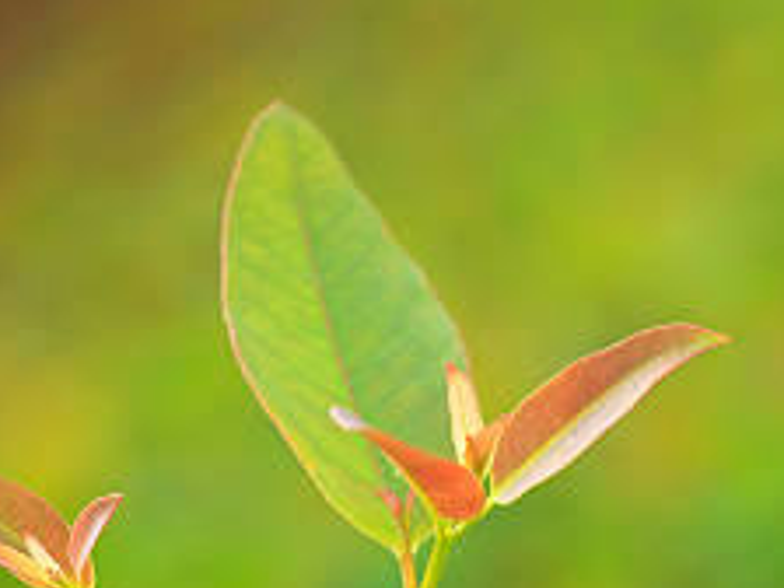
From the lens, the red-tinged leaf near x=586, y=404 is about 44.7 cm away.
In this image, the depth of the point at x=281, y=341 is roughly 49.0 cm.
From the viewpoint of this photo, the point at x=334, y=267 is 49.8 cm away.
